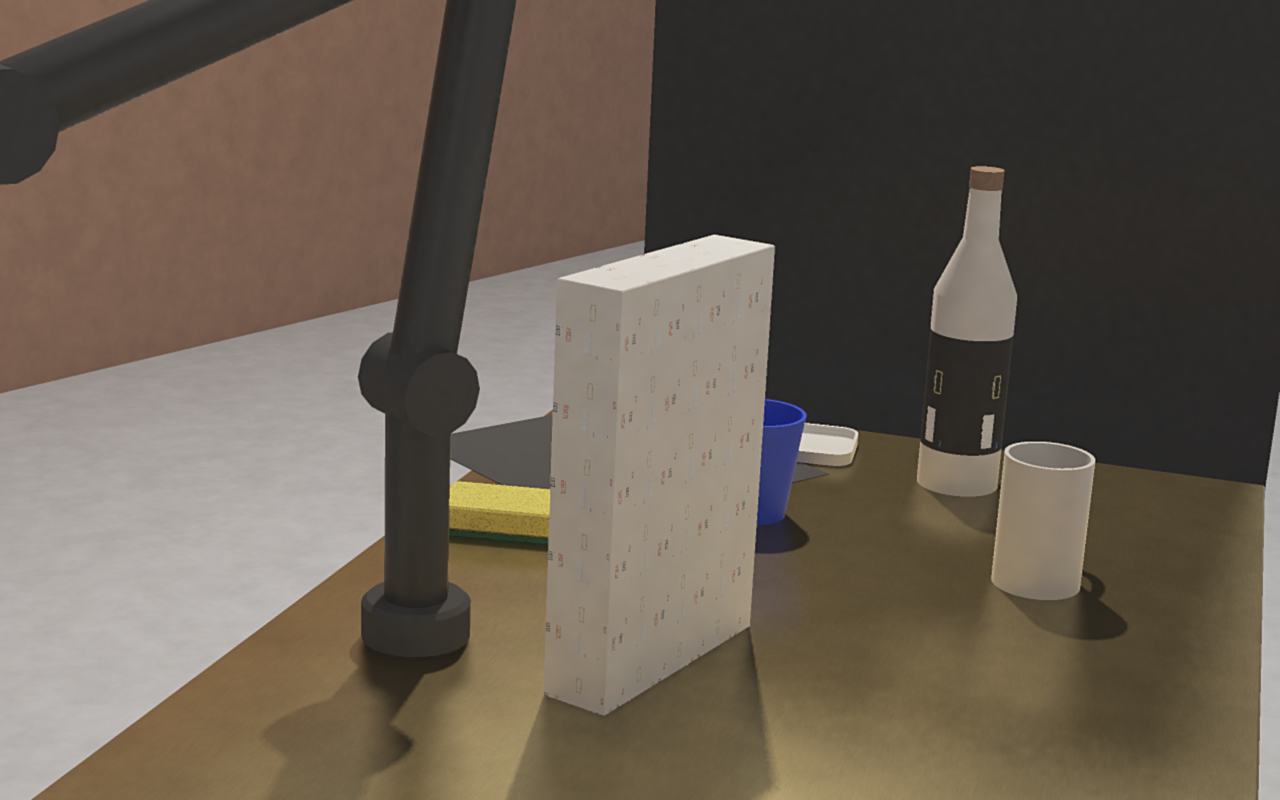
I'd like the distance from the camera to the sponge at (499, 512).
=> The depth is 1.58 meters.
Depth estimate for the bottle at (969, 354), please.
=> About 1.71 meters.
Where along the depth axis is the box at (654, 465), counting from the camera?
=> 1.27 meters from the camera.
